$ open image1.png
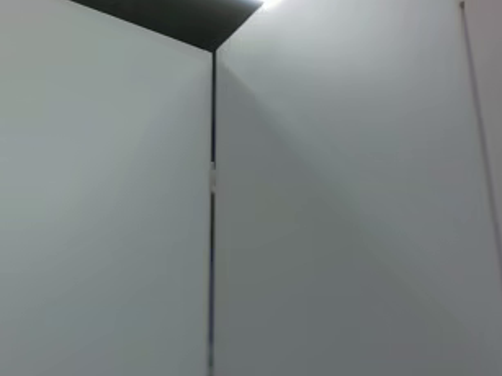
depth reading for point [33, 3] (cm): 126.6
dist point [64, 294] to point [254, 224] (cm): 22.1
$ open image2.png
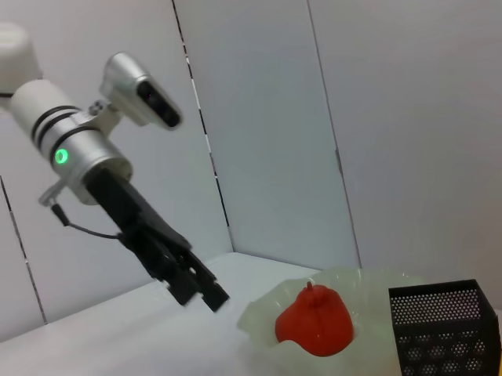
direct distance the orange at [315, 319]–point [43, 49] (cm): 69.3
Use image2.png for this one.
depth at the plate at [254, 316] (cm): 56.6
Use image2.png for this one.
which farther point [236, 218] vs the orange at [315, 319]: point [236, 218]
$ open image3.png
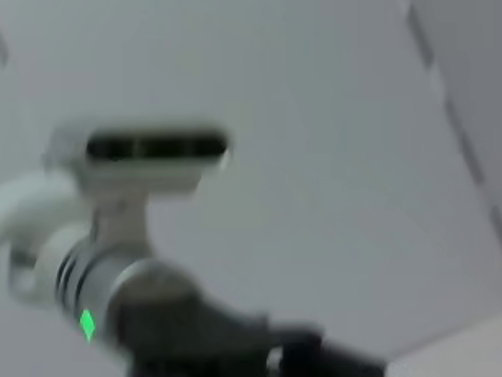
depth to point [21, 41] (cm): 93.0
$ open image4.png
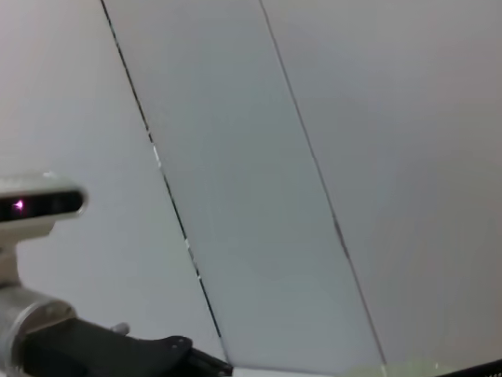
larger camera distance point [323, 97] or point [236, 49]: point [236, 49]
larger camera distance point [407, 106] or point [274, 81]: point [274, 81]
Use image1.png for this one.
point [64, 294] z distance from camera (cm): 102.9
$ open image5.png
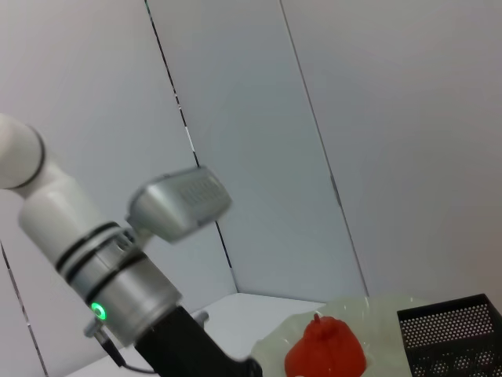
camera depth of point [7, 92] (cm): 86.4
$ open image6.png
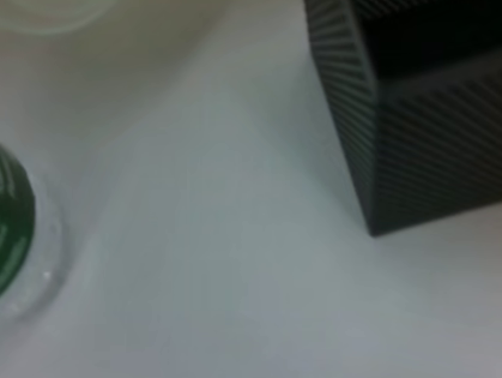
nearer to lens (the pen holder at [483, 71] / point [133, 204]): pen holder at [483, 71]
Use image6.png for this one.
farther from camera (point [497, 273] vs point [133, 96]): point [133, 96]
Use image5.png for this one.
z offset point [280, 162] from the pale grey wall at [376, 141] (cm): 17.4
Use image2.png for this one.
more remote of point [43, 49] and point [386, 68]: point [43, 49]
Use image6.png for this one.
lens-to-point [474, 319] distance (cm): 21.4
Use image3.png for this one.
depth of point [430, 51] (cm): 100.6
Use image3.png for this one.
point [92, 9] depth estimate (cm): 94.7
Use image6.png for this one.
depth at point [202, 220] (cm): 23.8
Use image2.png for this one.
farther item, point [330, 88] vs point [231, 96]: point [231, 96]
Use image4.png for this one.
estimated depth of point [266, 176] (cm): 78.3
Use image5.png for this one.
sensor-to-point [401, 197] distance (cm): 60.3
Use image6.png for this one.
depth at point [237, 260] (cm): 23.2
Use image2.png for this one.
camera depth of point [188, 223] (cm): 101.7
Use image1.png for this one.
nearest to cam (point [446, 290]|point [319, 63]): point [446, 290]
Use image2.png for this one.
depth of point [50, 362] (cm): 69.8
